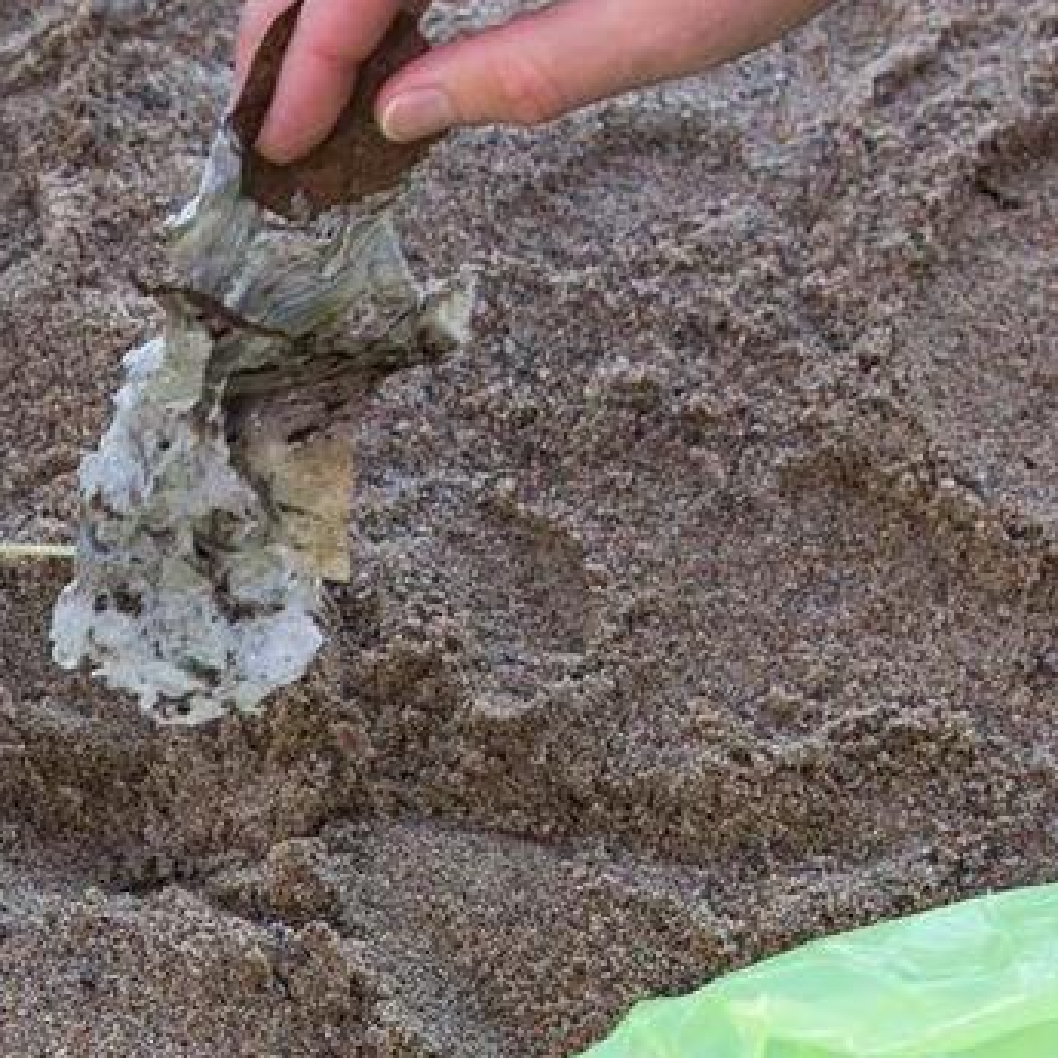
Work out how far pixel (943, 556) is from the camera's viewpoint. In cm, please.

132.4 cm

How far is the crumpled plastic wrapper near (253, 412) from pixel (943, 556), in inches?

9.6 in

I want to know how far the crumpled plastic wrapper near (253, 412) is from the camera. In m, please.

1.196 m

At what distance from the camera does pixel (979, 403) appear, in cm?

134.8 cm

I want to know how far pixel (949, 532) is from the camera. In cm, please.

132.5 cm

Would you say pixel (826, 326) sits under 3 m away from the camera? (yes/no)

yes

